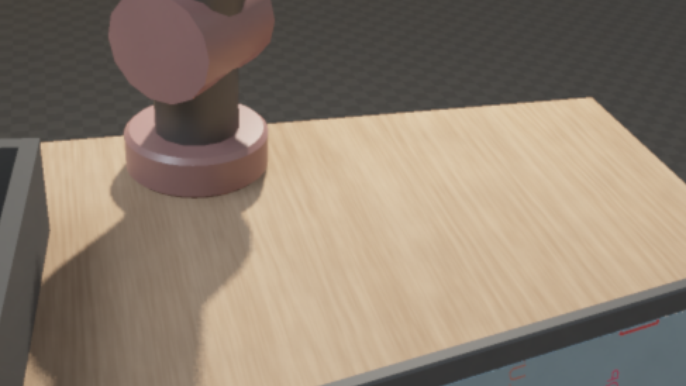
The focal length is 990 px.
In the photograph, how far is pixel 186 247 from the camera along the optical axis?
71.8 centimetres

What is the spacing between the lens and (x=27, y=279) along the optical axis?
24.34 inches

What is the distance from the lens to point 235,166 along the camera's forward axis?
768 millimetres

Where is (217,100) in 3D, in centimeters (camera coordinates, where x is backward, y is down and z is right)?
(-75.9, -7.0, -9.5)

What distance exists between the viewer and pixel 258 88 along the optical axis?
2.87m

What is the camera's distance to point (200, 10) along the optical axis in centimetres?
70.4

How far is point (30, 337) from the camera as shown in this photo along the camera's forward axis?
622 mm

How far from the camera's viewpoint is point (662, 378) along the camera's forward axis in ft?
1.22

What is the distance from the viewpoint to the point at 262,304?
66.4 cm

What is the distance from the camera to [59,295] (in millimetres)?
666
